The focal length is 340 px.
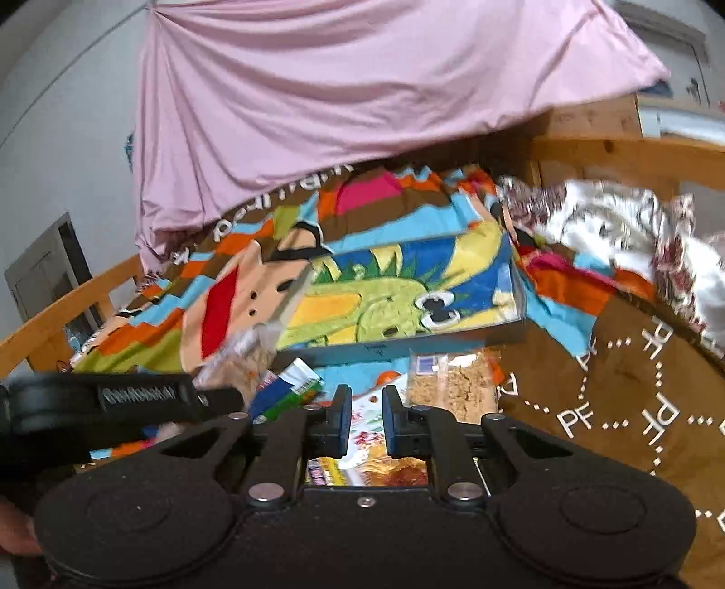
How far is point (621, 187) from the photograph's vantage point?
0.381m

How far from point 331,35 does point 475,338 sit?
828mm

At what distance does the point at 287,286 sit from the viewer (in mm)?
618

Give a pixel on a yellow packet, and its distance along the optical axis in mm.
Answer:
(323,471), 251 mm

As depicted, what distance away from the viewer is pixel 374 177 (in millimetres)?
722

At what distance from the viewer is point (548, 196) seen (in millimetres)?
514

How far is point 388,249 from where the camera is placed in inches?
23.18

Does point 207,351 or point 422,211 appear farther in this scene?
point 422,211

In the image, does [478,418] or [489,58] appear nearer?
[478,418]

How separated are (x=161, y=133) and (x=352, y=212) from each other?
766 millimetres

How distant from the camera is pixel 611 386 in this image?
0.711 ft

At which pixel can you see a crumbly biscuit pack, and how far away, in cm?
[453,385], 27.8 cm

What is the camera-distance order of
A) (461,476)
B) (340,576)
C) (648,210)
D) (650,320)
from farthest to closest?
1. (648,210)
2. (650,320)
3. (461,476)
4. (340,576)

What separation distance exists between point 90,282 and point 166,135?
22.08 inches

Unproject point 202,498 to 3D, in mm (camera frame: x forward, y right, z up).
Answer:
(49, -30, -34)

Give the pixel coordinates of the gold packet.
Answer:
(393,471)

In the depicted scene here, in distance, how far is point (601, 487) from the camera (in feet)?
0.158

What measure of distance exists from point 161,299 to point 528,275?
67.6 centimetres

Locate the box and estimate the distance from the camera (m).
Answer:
[385, 347], 0.381 m

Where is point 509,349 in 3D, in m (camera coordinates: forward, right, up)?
(0.319, 0.144, -0.038)

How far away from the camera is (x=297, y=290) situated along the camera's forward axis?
1.924ft
